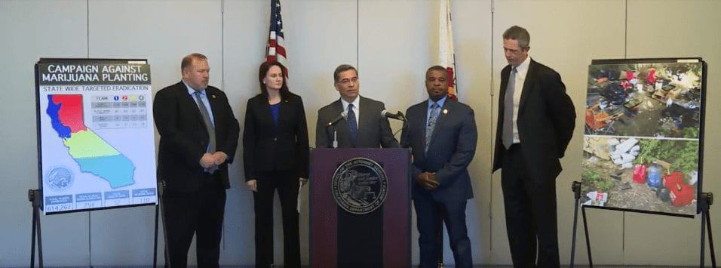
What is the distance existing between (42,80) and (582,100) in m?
3.84

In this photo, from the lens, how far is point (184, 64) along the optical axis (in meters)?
4.61

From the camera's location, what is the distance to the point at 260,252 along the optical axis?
5.16 metres

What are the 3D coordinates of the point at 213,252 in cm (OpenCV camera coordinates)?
(-98, 79, 483)

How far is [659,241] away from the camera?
5672 millimetres

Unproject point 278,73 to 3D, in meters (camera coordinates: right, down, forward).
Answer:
(-0.56, -0.42, 4.99)

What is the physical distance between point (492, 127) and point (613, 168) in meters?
1.41

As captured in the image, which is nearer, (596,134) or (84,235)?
(596,134)

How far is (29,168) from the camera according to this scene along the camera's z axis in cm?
568

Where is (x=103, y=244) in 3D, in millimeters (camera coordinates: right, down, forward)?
(-2041, 875, 5762)

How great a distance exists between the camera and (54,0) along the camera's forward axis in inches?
221

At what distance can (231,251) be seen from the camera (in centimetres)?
579

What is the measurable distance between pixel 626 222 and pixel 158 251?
3.70 m

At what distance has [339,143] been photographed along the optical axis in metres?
4.79

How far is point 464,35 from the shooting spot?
5.66 meters

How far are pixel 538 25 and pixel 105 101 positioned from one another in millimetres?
3262

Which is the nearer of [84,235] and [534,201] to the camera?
[534,201]

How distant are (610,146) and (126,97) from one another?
2909 mm

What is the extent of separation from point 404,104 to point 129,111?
2.23 m

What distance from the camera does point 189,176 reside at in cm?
456

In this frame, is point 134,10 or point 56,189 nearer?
point 56,189
